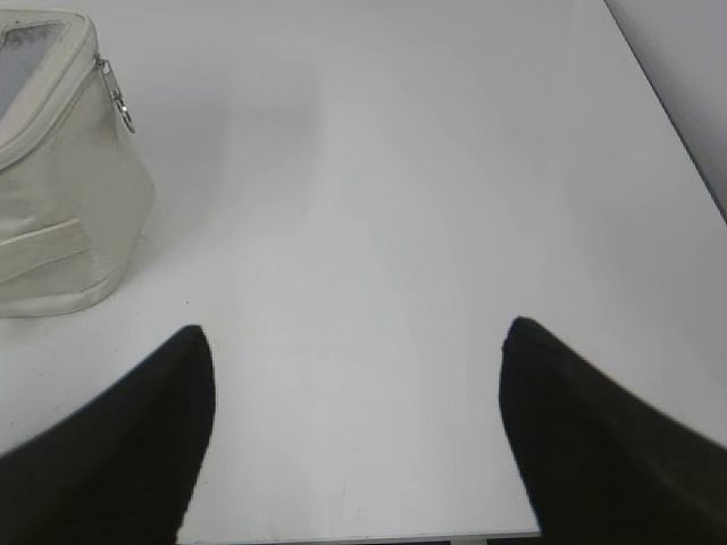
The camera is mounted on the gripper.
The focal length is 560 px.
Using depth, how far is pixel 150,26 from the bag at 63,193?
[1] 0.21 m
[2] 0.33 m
2

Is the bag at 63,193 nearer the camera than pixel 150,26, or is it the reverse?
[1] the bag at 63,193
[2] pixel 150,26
1

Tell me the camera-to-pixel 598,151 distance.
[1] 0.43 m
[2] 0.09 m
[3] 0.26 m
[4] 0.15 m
1

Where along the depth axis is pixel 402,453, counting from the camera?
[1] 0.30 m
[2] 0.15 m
1

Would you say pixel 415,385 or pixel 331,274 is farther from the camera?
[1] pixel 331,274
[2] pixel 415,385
1

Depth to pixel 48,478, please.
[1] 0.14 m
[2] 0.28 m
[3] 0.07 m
3

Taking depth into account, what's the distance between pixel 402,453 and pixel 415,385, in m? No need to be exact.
0.04 m

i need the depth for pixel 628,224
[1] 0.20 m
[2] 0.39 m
2

